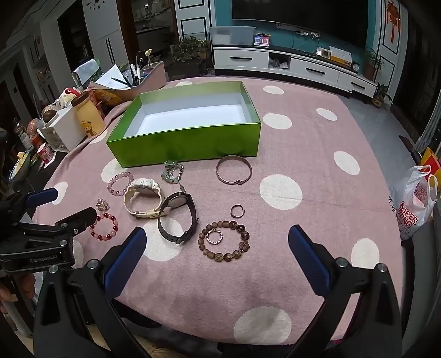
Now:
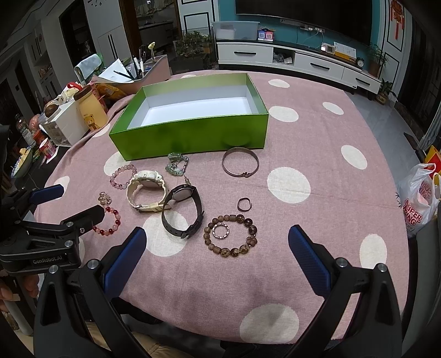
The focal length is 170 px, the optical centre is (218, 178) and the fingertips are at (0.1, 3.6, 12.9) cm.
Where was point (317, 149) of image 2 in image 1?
[310, 156]
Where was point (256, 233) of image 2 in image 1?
[248, 238]
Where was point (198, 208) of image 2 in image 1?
[192, 215]
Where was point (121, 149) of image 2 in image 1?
[118, 157]
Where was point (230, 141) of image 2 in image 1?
[223, 149]
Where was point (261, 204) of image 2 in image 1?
[253, 211]
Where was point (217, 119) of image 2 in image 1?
[211, 129]
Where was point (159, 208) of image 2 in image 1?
[155, 215]
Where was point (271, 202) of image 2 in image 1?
[263, 209]
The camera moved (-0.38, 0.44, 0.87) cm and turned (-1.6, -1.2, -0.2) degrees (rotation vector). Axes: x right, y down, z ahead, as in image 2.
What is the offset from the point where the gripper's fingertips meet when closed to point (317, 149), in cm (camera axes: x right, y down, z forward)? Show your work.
Same point in image 1: (310, 156)
Lens distortion: too large to triangulate
Depth ≈ 28.9 cm
Right of the camera ≈ 19.4 cm
Down from the camera ≈ -5.7 cm
Offset = (right, down, depth) - fingertips = (19.4, -5.7, 28.9) - (0.1, 3.6, 12.9) = (19.3, -9.3, 16.0) cm
Between the fingers? no
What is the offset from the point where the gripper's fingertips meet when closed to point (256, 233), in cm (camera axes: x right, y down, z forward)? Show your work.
Same point in image 1: (248, 238)
Lens distortion: small
With the camera's turn undone = (248, 238) rotated by (1.6, 1.2, 0.2) degrees = (251, 233)
Shift in x = 251 - 256 = -5 px, too small to triangulate
Depth ≈ 21.0 cm
Right of the camera ≈ 5.0 cm
Down from the camera ≈ 7.1 cm
Offset = (right, down, depth) - fingertips = (5.0, 7.1, 21.0) - (0.1, 3.6, 12.9) = (4.9, 3.5, 8.1) cm
Between the fingers? no
